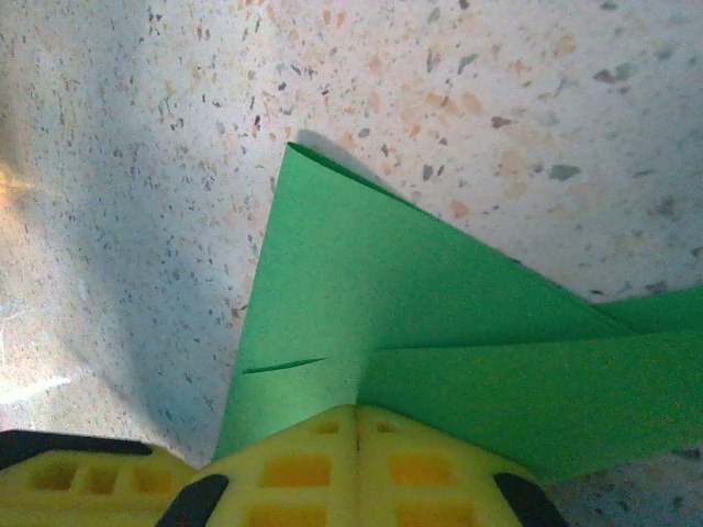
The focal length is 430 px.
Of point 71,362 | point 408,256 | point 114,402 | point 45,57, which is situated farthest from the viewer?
point 71,362

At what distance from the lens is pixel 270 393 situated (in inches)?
4.34

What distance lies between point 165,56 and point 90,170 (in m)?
0.07

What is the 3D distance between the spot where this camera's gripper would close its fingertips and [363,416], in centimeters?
1.1

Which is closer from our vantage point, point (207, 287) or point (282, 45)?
point (282, 45)

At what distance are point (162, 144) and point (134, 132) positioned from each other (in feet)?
0.05

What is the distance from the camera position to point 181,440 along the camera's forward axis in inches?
6.05

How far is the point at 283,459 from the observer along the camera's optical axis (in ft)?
0.23

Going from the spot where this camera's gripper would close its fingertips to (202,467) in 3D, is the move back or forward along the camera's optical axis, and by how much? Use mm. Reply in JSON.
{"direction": "forward", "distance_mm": 55}

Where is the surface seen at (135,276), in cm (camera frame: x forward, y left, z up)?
(14.9, 7.6, -0.3)

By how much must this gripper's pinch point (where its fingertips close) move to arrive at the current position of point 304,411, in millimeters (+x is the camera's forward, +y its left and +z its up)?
(10, 13, 0)

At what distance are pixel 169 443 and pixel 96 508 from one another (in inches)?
2.39

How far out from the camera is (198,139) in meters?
0.11

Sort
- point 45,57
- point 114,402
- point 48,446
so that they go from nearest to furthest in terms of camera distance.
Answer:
point 48,446 → point 45,57 → point 114,402

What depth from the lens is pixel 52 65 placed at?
0.512 ft

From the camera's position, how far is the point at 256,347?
109 mm

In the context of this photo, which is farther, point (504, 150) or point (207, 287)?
point (207, 287)

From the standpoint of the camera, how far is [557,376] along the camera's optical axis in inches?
2.51

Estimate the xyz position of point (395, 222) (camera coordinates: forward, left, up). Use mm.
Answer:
(77, -8, 8)

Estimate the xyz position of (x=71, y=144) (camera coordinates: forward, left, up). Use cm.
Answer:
(16.0, 10.6, 4.7)

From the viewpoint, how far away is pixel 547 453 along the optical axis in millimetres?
67

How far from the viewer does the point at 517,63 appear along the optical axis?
6.0cm

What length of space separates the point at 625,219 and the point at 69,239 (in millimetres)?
201

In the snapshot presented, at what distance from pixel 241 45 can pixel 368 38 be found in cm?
3.5

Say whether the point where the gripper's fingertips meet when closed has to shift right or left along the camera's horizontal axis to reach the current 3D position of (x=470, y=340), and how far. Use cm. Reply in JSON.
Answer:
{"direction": "right", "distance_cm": 1.9}

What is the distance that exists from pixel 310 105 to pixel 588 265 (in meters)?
0.06

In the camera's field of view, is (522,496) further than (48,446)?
No
